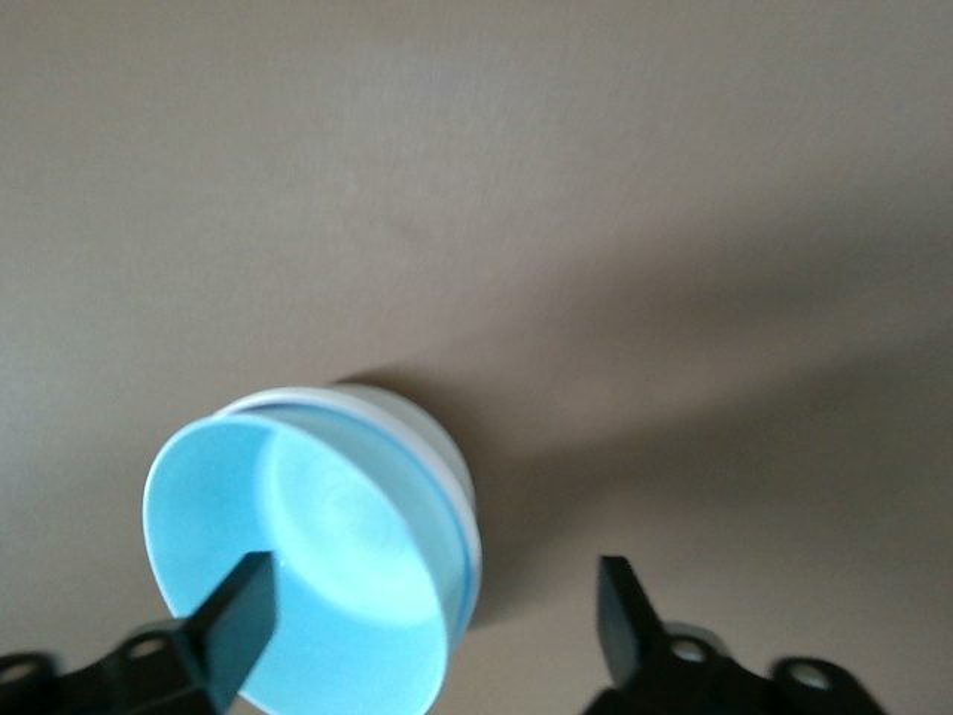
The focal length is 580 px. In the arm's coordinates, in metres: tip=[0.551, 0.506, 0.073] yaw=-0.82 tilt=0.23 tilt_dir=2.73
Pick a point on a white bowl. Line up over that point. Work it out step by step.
White bowl: at (438, 441)
Spot straight below the gripper: (490, 466)
Error right in the image: about -0.018 m
Error up in the image: about 0.014 m
Image right, in the arm's axes = (cos(yaw), sin(yaw)) = (cos(-0.82), sin(-0.82)) = (0.682, -0.731)
Image up, in the arm's axes = (-sin(yaw), cos(yaw)) = (0.731, 0.682)
Move = error right * image right + error up * image up = -0.018 * (0.682, -0.731) + 0.014 * (0.731, 0.682) = (-0.002, 0.023) m
New position = tip + move = (0.551, 0.506) + (-0.002, 0.023) = (0.549, 0.529) m
Length of the move = sqrt((-0.002)^2 + 0.023^2) = 0.023 m
Lined up already (within 0.02 m)? 0.023 >= 0.02, so no
